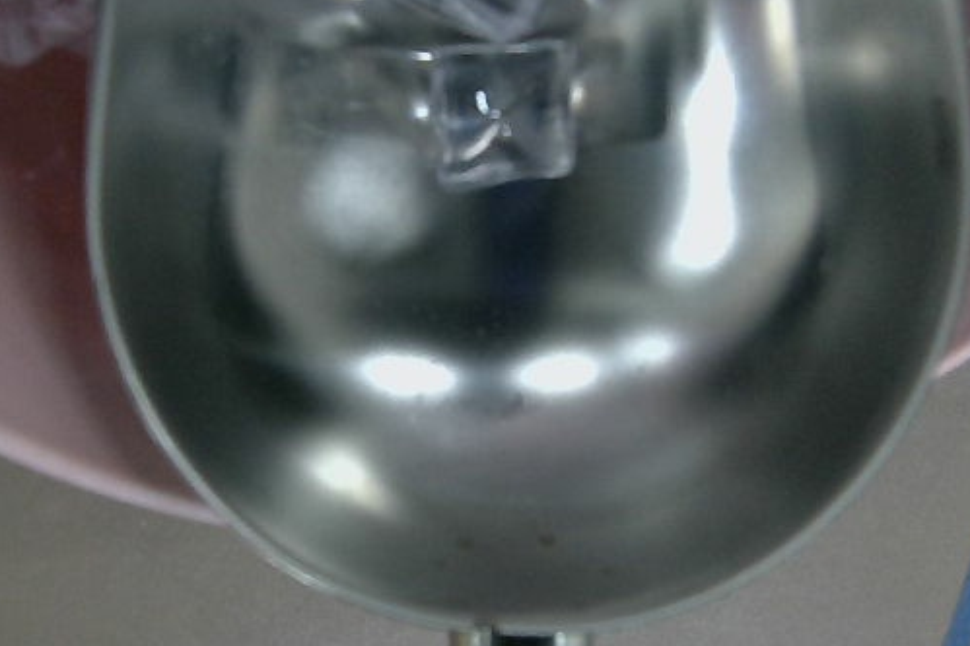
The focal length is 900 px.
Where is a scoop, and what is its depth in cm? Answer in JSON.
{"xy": [523, 277], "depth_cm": 12.1}
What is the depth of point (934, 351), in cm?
10.6
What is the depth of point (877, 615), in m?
0.26
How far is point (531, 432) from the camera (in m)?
0.12
